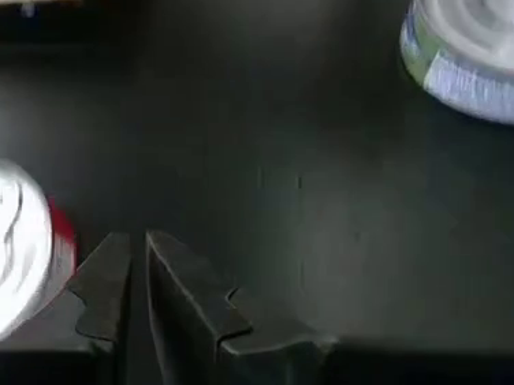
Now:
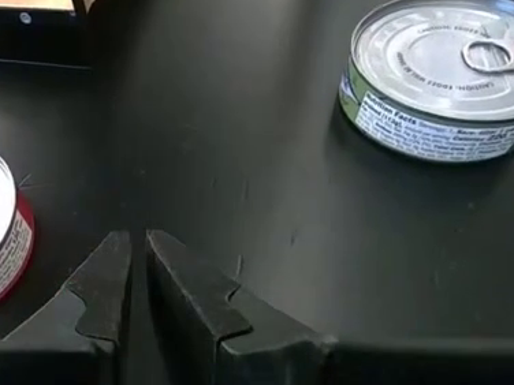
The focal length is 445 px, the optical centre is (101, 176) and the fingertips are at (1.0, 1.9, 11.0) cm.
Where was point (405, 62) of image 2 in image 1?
[488, 4]
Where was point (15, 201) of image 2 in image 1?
[51, 223]
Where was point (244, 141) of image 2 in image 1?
[289, 120]
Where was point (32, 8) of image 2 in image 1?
out of view
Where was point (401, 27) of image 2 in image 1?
out of view
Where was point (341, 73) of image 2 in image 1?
[402, 20]
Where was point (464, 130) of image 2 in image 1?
out of view
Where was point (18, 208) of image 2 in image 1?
[55, 230]
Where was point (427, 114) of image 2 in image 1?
out of view
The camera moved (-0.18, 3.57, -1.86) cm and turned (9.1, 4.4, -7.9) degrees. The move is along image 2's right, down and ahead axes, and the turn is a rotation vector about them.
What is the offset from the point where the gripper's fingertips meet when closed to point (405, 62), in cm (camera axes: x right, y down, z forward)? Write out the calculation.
Same point in image 1: (488, 4)
Lens distortion: small
With the camera's turn undone = (488, 4) rotated by (-9.1, -4.4, 7.9) degrees = (432, 135)
Shift in y = 135 - 62 = 73 px
Pixels from centre = 135 - 176 = -41 px
Depth = (focal length × move down - pixels from centre × move ahead) / shift = (445 × 3.57 - (-41) × (-1.86)) / 73 = (1588.65 - 76.26) / 73 = 1512.39 / 73 = 20.7 cm
Right of the camera ≈ 14.3 cm
Down from the camera ≈ -5.4 cm
Offset = (right, down, depth) - fingertips = (14.3, -5.4, 20.7) - (1.0, 1.9, 11.0) = (13.3, -7.3, 9.7) cm
Between the fingers? no
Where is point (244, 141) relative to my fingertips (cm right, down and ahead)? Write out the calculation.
Same point in image 1: (289, 120)
Lens distortion: small
With the camera's turn undone = (289, 120) rotated by (-9.1, -4.4, 7.9) degrees = (250, 215)
Shift in y = 215 - 141 = 74 px
Pixels from centre = 215 - 176 = 39 px
Depth = (focal length × move down - pixels from centre × move ahead) / shift = (445 × 3.57 - 39 × (-1.86)) / 74 = (1588.65 - (-72.54)) / 74 = 1661.19 / 74 = 22.4 cm
Right of the camera = (x - centre x) × depth / focal length = (244 - 101) × 22.4 / 445 = 7.2 cm
Down from the camera = (y - centre y) × depth / focal length = (141 - 176) × 22.4 / 445 = -1.8 cm
Offset = (right, down, depth) - fingertips = (7.2, -1.8, 22.4) - (1.0, 1.9, 11.0) = (6.2, -3.7, 11.4) cm
Between the fingers? no
